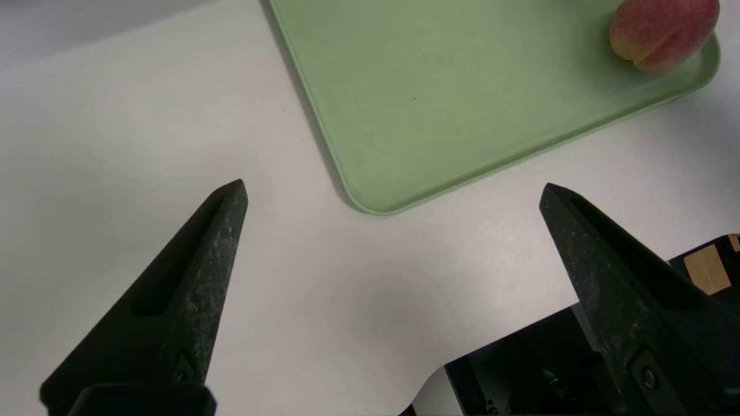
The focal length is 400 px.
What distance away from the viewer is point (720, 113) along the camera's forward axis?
15.30 inches

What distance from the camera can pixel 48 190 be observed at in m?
0.311

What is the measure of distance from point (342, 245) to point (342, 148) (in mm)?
84

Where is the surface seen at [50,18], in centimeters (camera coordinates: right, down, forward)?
(-26.2, -15.6, 31.5)

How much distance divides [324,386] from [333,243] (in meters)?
0.123

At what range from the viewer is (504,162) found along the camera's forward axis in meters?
0.358

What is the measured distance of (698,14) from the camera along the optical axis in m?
0.305

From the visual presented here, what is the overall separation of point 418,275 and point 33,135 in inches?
13.31

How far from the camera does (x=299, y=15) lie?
33.8cm

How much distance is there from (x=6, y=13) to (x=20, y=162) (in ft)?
0.397

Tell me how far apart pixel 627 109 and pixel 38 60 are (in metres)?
0.518

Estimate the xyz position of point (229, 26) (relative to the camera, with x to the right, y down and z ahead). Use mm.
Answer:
(-120, -155, 333)

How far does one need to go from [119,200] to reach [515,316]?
1.167ft

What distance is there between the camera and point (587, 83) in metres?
0.370

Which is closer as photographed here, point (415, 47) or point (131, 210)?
point (131, 210)

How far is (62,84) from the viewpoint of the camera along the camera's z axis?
0.315 m

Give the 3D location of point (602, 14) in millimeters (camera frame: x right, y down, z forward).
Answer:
(220, -183, 374)

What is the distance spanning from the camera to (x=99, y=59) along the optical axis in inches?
12.55

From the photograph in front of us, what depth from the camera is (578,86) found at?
369mm

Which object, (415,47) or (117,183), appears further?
(415,47)
